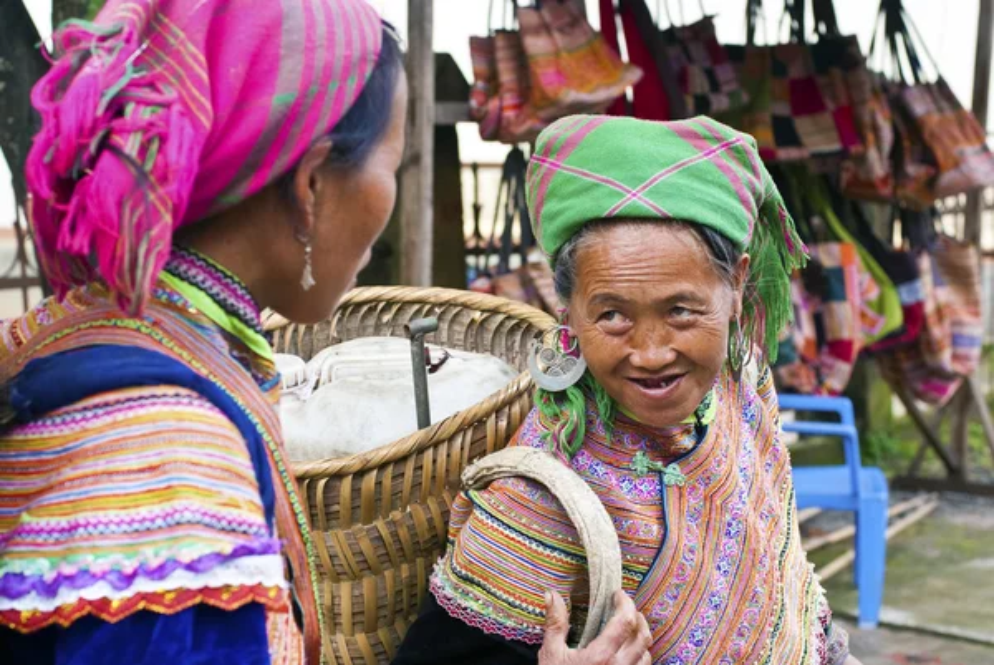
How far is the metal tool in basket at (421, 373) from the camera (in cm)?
207.8
